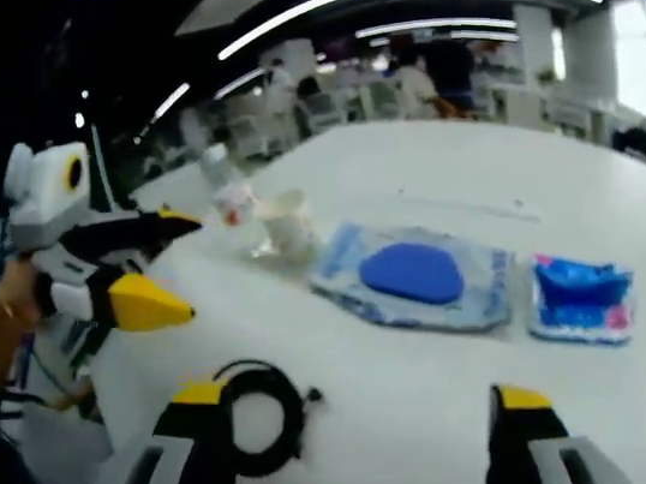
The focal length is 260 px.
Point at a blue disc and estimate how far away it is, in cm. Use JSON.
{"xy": [408, 270], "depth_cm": 26.1}
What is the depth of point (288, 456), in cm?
15.7
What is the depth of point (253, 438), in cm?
17.6
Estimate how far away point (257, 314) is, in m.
0.282
